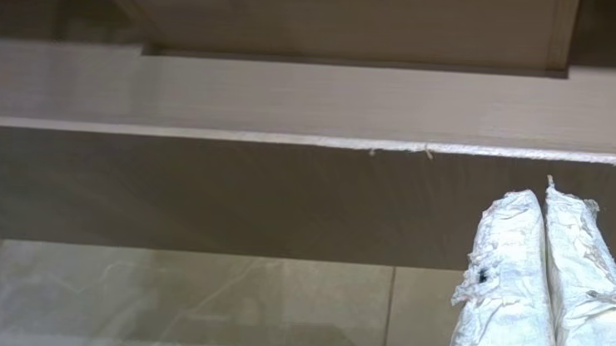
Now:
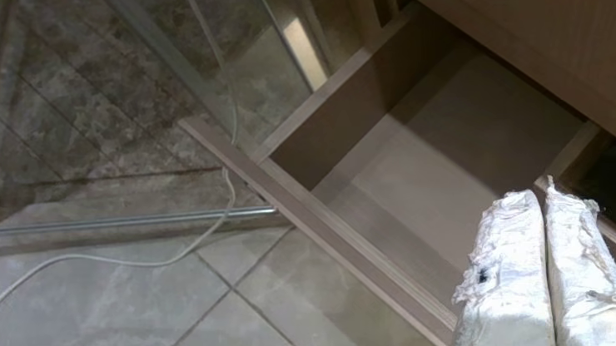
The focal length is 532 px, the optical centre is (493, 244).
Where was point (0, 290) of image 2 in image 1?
out of view
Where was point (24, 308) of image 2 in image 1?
out of view
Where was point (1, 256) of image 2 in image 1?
out of view
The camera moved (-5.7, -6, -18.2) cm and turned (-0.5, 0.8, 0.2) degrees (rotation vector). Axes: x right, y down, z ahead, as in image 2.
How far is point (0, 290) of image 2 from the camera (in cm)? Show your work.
Same point in image 1: out of view, so can't triangulate
Depth by eye ≈ 91.5 cm
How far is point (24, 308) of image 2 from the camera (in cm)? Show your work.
Same point in image 1: out of view, so can't triangulate
Depth by eye ≈ 89.3 cm
